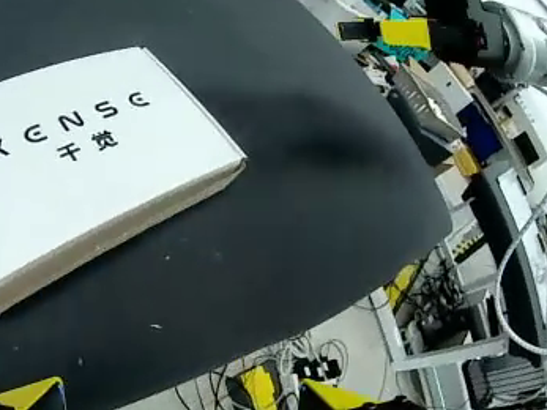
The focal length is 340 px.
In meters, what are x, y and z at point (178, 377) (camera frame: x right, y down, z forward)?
(-0.055, 0.106, 0.179)

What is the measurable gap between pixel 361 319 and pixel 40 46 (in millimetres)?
1474

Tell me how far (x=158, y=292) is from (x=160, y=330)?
0.025 metres

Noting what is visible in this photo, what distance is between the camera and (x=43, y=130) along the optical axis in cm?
16.4

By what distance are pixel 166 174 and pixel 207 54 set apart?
229 millimetres

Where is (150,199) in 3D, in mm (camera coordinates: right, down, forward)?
(-70, -4, 182)

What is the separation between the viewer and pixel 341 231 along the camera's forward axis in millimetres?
331

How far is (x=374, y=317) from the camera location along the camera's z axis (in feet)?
4.800

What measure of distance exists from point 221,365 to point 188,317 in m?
0.040

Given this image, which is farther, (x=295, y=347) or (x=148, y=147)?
(x=295, y=347)

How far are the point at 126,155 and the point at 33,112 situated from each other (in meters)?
0.070

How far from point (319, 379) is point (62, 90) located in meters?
1.187

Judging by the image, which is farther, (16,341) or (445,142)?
(445,142)

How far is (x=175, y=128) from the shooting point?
8.62 inches

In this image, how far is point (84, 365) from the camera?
0.491ft

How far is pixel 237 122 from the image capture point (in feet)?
1.052

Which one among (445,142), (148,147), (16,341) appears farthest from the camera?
(445,142)

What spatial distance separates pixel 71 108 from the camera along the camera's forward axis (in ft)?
0.601

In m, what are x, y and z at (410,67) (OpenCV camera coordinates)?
(0.639, -0.623, 1.314)

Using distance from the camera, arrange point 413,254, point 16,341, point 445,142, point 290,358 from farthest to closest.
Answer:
1. point 445,142
2. point 290,358
3. point 413,254
4. point 16,341

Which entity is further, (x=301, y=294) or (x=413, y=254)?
(x=413, y=254)

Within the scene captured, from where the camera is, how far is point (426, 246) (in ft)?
1.435

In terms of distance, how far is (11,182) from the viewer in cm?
13.8
